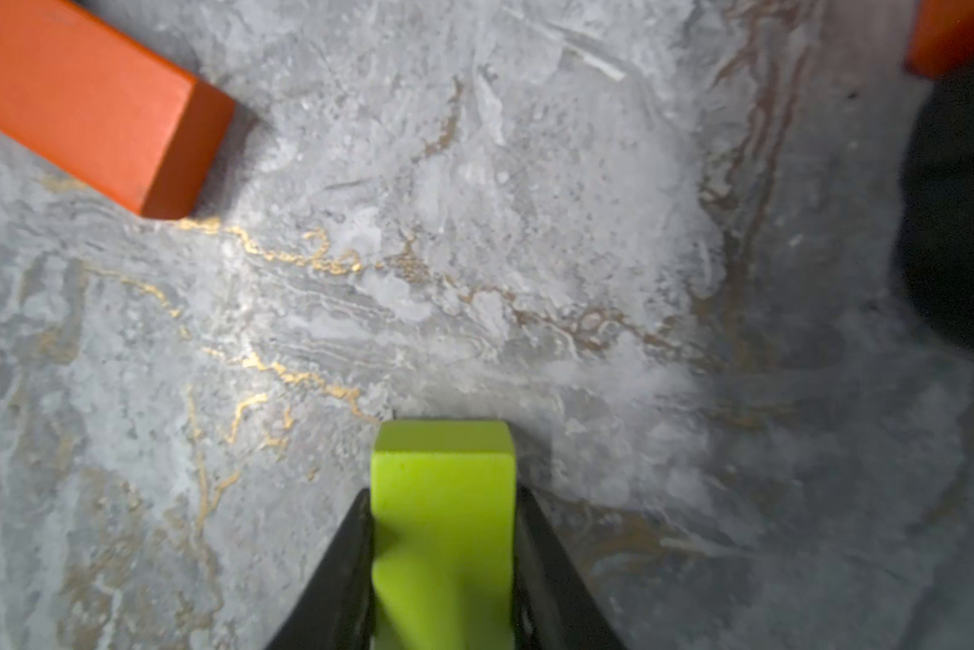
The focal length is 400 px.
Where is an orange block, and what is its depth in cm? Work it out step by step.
Position in the image: (57, 73)
Opposite edges: (20, 143), (96, 16)
Size in the image = √((96 − 20)² + (143 − 16)²) = 148 px
Actual size ≈ 2.8 cm
Distance = focal length × actual size / size in the image = 400 × 2.8 / 148 = 7.6 cm
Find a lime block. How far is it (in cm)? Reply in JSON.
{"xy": [442, 461], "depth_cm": 7.8}
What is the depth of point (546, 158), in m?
0.088
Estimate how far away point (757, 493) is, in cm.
9.6
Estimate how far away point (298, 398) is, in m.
0.095
